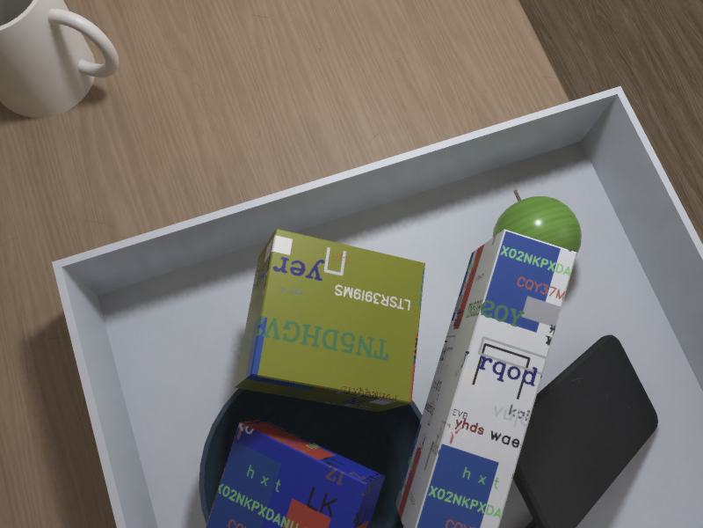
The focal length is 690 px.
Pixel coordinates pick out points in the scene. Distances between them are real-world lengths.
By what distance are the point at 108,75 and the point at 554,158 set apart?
0.350 metres

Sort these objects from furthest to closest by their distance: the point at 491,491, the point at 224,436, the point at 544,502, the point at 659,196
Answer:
1. the point at 659,196
2. the point at 224,436
3. the point at 544,502
4. the point at 491,491

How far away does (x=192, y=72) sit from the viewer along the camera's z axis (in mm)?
560

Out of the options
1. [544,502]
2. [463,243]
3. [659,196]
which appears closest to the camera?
[544,502]

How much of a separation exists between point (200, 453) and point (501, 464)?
224 millimetres

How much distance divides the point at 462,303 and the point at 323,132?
0.208m

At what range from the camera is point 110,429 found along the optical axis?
1.386 ft

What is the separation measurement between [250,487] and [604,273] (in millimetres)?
305

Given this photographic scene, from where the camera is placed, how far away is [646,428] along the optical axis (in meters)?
0.473

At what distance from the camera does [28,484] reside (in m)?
0.465

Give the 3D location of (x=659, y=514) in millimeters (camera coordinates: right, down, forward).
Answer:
(211, 171, 473)

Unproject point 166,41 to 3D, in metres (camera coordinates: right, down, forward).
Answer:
(-0.152, -0.182, 0.567)

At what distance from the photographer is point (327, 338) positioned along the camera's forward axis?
381mm

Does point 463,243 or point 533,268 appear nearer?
point 533,268

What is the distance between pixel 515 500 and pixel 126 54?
0.453 m

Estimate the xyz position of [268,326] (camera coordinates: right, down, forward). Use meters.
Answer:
(-0.045, 0.034, 0.373)

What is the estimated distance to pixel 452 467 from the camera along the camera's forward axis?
0.337 m

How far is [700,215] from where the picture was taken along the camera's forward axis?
147.0 centimetres

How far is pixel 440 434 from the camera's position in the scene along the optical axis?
1.134ft

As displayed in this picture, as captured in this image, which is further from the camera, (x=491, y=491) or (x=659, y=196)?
(x=659, y=196)

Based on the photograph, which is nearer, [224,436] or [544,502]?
[544,502]

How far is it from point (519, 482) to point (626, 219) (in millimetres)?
235

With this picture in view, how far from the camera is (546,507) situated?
0.392 meters
